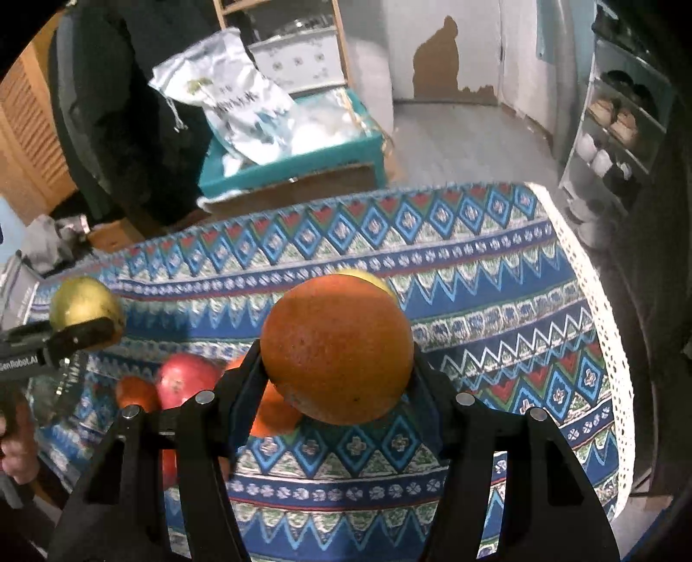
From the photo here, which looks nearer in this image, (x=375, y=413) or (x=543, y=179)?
(x=375, y=413)

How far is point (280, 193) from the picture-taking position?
1.559 feet

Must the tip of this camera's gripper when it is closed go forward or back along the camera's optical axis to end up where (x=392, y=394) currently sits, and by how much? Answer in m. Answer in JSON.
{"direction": "back", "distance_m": 0.039}

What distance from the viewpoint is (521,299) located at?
8.10 inches

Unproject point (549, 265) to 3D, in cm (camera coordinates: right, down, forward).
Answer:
(21.7, -1.4, 20.5)

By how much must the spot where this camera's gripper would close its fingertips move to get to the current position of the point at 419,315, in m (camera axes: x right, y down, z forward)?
(0.075, -0.004, 0.101)

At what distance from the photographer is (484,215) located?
252 millimetres

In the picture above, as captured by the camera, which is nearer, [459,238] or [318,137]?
[459,238]

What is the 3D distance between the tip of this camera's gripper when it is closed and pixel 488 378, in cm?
14.5

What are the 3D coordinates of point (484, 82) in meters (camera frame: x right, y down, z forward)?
(0.909, -1.198, 1.098)

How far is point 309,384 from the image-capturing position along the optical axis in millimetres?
88

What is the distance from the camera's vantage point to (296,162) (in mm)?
430

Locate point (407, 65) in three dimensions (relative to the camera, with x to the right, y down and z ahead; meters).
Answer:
(0.404, -1.190, 1.084)

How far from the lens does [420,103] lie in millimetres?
1273

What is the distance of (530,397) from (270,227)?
0.310 m

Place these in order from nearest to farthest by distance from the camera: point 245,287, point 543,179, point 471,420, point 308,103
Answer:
point 471,420, point 245,287, point 308,103, point 543,179

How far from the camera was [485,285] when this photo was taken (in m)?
0.226

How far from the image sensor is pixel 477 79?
1089 millimetres

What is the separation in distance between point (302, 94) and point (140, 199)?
49.8 cm

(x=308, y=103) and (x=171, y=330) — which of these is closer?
(x=171, y=330)

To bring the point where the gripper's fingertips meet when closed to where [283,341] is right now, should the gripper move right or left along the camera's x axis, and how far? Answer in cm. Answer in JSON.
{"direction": "left", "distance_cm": 1.9}

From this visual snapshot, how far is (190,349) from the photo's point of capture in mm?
247

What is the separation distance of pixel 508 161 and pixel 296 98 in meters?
0.895

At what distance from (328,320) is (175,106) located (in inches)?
21.69

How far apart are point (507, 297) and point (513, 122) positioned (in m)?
1.526

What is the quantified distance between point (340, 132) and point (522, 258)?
0.380 m

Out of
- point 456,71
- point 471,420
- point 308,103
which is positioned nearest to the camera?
point 471,420
